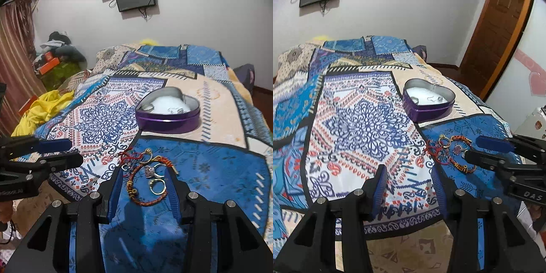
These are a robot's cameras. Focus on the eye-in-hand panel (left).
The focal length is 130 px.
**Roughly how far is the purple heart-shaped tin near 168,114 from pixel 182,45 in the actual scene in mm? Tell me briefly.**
Looks like 802 millimeters.

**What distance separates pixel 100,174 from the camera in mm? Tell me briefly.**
Close to 169 millimeters.

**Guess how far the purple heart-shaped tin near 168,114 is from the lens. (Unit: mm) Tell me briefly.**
Estimated at 171 millimeters.

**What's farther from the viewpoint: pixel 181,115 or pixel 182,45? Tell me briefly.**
I'd go with pixel 182,45.

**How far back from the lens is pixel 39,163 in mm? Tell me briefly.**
Roughly 98 millimeters.

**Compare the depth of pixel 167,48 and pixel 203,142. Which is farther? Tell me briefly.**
Pixel 167,48 is further away.

